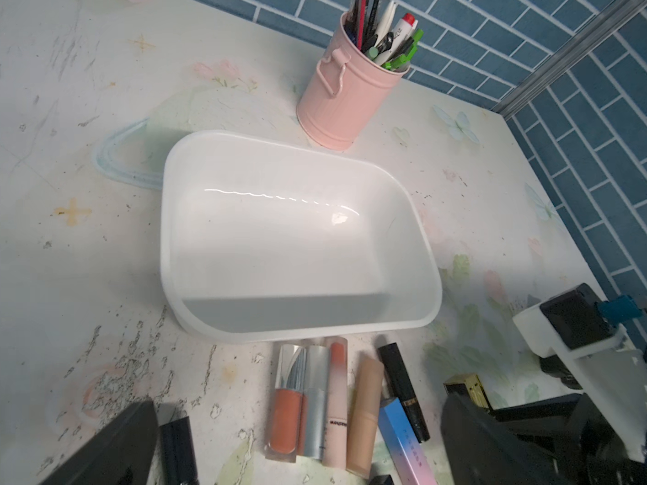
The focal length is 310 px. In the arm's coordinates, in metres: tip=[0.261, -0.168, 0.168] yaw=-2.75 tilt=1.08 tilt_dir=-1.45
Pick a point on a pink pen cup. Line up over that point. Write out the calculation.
Pink pen cup: at (349, 87)
Where the gripper would land: (198, 420)
Error right in the picture ≈ 0.099 m
Error up in the picture ≈ 0.298 m
Picture right, in the arm's axes = (cos(yaw), sin(yaw)) = (cos(-2.75), sin(-2.75)) = (-0.924, -0.382)
Picture up, in the arm's axes = (-sin(yaw), cos(yaw)) = (0.382, -0.924)
Move = error right × picture right + error up × picture up = 0.099 × (-0.924, -0.382) + 0.298 × (0.382, -0.924) = (0.022, -0.313) m
Goal = tip + move = (0.261, -0.168) + (0.022, -0.313) = (0.283, -0.481) m
Distance to move = √(0.022² + (-0.313)²) = 0.314 m
Lined up already (within 0.02 m)? 0.314 ≥ 0.02, so no
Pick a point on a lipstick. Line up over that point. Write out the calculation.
Lipstick: at (388, 352)
Where the gripper would land: (198, 420)
Error right in the picture ≈ 0.166 m
Error up in the picture ≈ 0.053 m
Picture right, in the arm's axes = (cos(yaw), sin(yaw)) = (cos(-2.75), sin(-2.75)) = (-0.924, -0.382)
Picture up, in the arm's axes = (-sin(yaw), cos(yaw)) = (0.382, -0.924)
Move = error right × picture right + error up × picture up = 0.166 × (-0.924, -0.382) + 0.053 × (0.382, -0.924) = (-0.133, -0.112) m
Goal = tip + move = (0.261, -0.168) + (-0.133, -0.112) = (0.128, -0.280) m
Distance to move = √((-0.133)² + (-0.112)²) = 0.174 m
Lined up already (within 0.02 m)? 0.174 ≥ 0.02, so no
